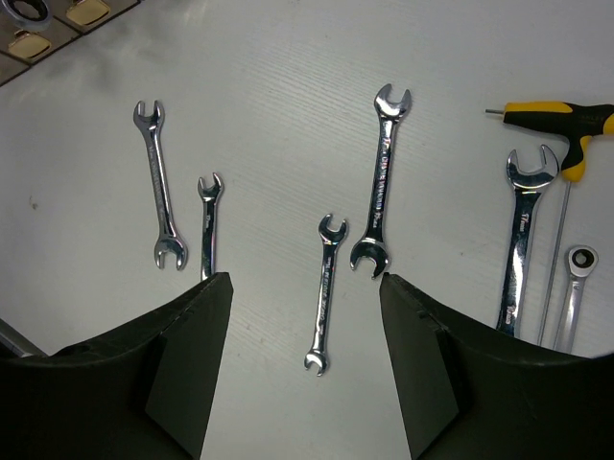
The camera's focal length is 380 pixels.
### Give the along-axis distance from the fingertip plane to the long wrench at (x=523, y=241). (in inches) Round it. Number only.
4

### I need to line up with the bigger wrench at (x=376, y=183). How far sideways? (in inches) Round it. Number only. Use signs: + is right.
2

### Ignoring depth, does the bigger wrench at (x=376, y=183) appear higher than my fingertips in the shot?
yes

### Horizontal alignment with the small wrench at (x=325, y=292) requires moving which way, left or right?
right

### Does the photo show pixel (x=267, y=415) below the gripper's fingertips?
yes

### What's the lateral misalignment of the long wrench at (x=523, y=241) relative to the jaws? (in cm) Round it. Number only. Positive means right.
16

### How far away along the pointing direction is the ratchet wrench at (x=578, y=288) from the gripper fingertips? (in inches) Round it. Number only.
2

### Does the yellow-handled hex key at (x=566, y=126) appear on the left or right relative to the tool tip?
right

